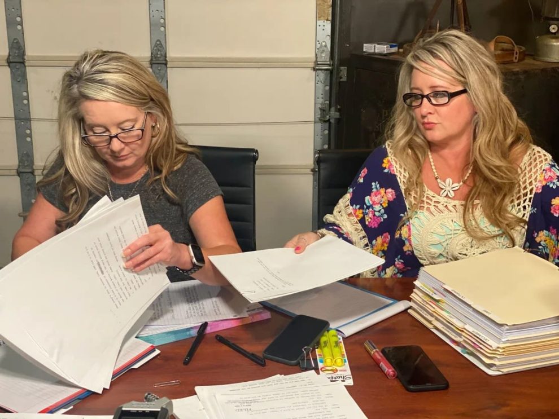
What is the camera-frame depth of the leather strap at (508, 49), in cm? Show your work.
Edge pixels: (488, 49), (525, 49)
True size parallel to the image plane ≈ 17.6 cm
Size in the image = 525 − 488 = 37 px
Focal length ≈ 600 px
Depth = focal length × true size / size in the image = 600 × 17.6 / 37 = 285.4 cm
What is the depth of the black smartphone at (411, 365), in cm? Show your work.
Edge pixels: (381, 349), (448, 387)
True size parallel to the image plane ≈ 14.4 cm
Size in the image = √((448 − 381)² + (387 − 349)²) = 77 px
Depth = focal length × true size / size in the image = 600 × 14.4 / 77 = 112.2 cm
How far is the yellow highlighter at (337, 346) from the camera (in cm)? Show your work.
Edge pixels: (332, 329), (340, 366)
True size parallel to the image plane ≈ 7.6 cm
Size in the image = √((340 − 332)² + (366 − 329)²) = 38 px
Depth = focal length × true size / size in the image = 600 × 7.6 / 38 = 120.0 cm
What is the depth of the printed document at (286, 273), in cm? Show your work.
Edge pixels: (229, 282), (380, 257)
True size parallel to the image plane ≈ 32.7 cm
Size in the image = √((380 − 229)² + (282 − 257)²) = 153 px
Depth = focal length × true size / size in the image = 600 × 32.7 / 153 = 128.2 cm
